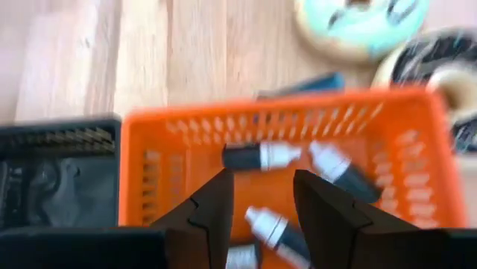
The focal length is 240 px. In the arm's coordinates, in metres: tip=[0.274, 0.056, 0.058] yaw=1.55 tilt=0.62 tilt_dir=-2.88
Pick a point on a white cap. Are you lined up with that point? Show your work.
White cap: at (279, 153)
Spot straight below the gripper: (272, 184)
Gap right in the picture ≈ 0.006 m
Gap up in the picture ≈ 0.018 m
Picture right, in the arm's axes = (cos(yaw), sin(yaw)) = (cos(1.55), sin(1.55)) = (0.021, 1.000)
Picture up, in the arm's axes = (-sin(yaw), cos(yaw)) = (-1.000, 0.021)
Move = gap right · picture right + gap up · picture up = 0.006 · (0.021, 1.000) + 0.018 · (-1.000, 0.021) = (-0.018, 0.006) m
New position = tip + move = (0.274, 0.056) + (-0.018, 0.006) = (0.256, 0.062) m
Distance to move = √((-0.018)² + 0.006²) = 0.019 m
Lined up (within 0.02 m)? 0.019 < 0.02, so yes
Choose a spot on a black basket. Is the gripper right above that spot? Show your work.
Black basket: at (45, 145)
Spot straight below the gripper: (272, 184)
Gap right in the picture ≈ -0.157 m
Gap up in the picture ≈ 0.026 m
Picture right, in the arm's axes = (cos(yaw), sin(yaw)) = (cos(1.55), sin(1.55)) = (0.021, 1.000)
Picture up, in the arm's axes = (-sin(yaw), cos(yaw)) = (-1.000, 0.021)
Move = gap right · picture right + gap up · picture up = -0.157 · (0.021, 1.000) + 0.026 · (-1.000, 0.021) = (-0.029, -0.156) m
New position = tip + move = (0.274, 0.056) + (-0.029, -0.156) = (0.245, -0.100) m
Distance to move = √((-0.029)² + (-0.156)²) = 0.159 m
Lined up (within 0.02 m)? 0.159 ≥ 0.02, so no
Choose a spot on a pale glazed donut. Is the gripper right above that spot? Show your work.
Pale glazed donut: at (353, 32)
Spot straight below the gripper: (272, 184)
Gap right in the picture ≈ 0.054 m
Gap up in the picture ≈ 0.089 m
Picture right, in the arm's axes = (cos(yaw), sin(yaw)) = (cos(1.55), sin(1.55)) = (0.021, 1.000)
Picture up, in the arm's axes = (-sin(yaw), cos(yaw)) = (-1.000, 0.021)
Move = gap right · picture right + gap up · picture up = 0.054 · (0.021, 1.000) + 0.089 · (-1.000, 0.021) = (-0.088, 0.056) m
New position = tip + move = (0.274, 0.056) + (-0.088, 0.056) = (0.186, 0.112) m
Distance to move = √((-0.088)² + 0.056²) = 0.104 m
Lined up (within 0.02 m)? 0.104 ≥ 0.02, so no
